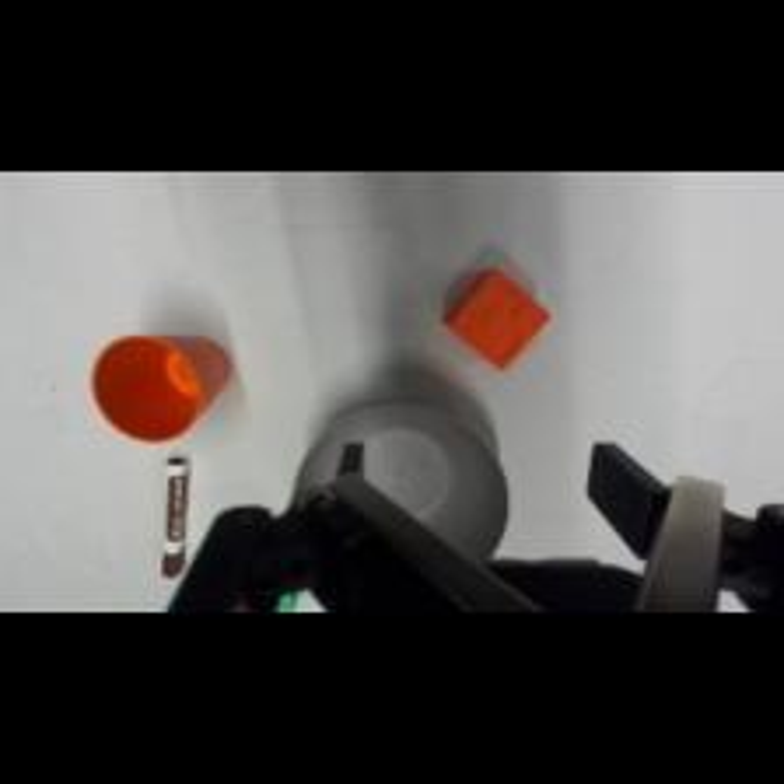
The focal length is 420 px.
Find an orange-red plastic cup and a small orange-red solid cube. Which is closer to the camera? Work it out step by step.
Orange-red plastic cup: at (152, 390), depth ≈ 35.5 cm
Small orange-red solid cube: at (495, 316), depth ≈ 31.5 cm
Depths: 31.5 < 35.5
Answer: small orange-red solid cube
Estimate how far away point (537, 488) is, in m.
0.401
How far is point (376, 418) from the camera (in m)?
0.374
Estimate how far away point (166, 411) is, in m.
0.352
